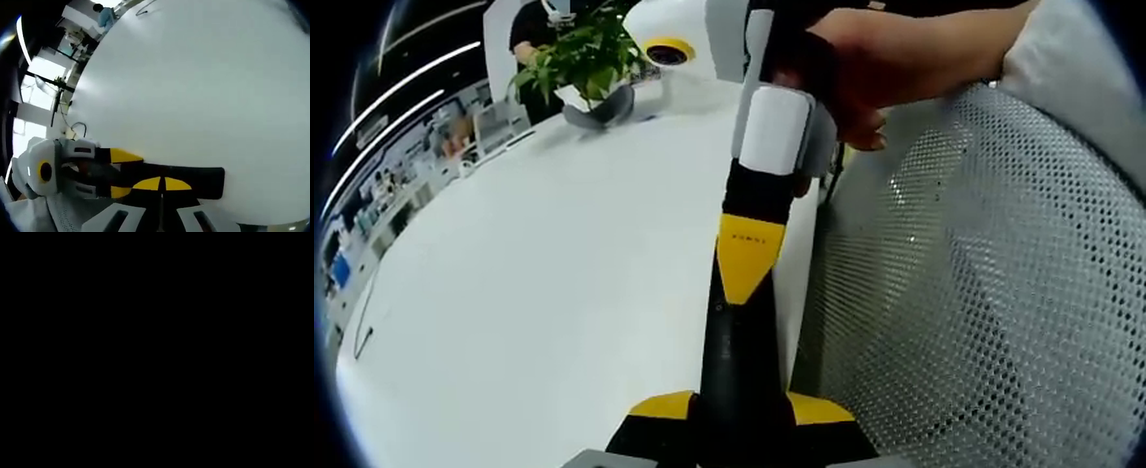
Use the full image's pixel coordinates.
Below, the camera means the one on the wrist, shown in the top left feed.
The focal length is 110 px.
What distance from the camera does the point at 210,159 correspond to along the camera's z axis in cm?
11.2

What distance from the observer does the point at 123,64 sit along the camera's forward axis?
0.283 meters

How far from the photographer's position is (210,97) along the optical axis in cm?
13.2

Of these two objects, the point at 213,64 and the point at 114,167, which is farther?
the point at 114,167

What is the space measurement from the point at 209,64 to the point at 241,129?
0.342 feet

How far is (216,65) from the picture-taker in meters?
0.137

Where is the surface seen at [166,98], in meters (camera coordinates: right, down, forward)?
(0.017, -0.026, 0.170)

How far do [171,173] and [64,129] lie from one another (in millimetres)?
3454

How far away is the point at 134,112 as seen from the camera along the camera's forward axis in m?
0.202

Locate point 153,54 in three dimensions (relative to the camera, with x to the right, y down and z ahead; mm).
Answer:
(-5, -134, 222)

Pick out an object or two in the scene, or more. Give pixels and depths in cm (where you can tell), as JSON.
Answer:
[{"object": "thin cable", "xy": [138, 13]}, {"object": "remote", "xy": [205, 179], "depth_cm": 9.7}]

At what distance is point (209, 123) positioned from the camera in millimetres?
125

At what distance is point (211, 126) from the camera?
0.122 metres

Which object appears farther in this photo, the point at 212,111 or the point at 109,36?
the point at 109,36

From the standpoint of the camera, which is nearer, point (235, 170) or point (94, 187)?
point (235, 170)

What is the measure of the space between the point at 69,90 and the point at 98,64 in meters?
0.505

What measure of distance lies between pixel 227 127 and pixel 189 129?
4.7 cm

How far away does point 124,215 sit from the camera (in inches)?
1.88
